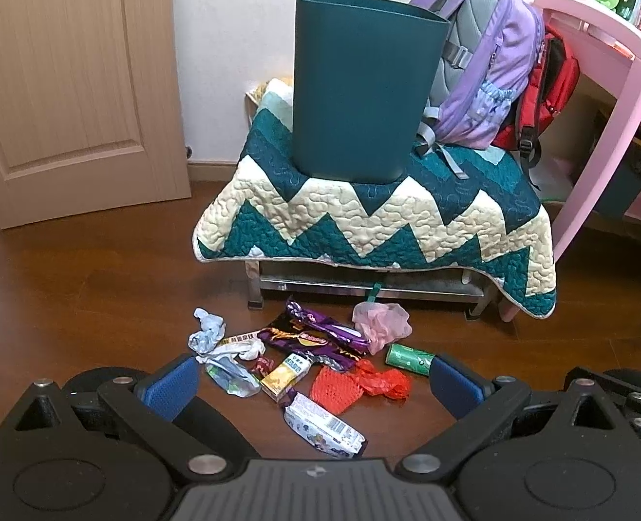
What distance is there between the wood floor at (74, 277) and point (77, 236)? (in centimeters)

Approximately 17.2 centimeters.

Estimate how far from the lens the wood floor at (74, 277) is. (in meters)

Approximately 0.872 meters.

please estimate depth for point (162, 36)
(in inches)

Approximately 28.7 inches.

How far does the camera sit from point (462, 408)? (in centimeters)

Approximately 10.1 centimeters.

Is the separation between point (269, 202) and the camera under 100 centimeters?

Yes.

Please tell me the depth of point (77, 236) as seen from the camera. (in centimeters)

Approximately 97.1 centimeters.

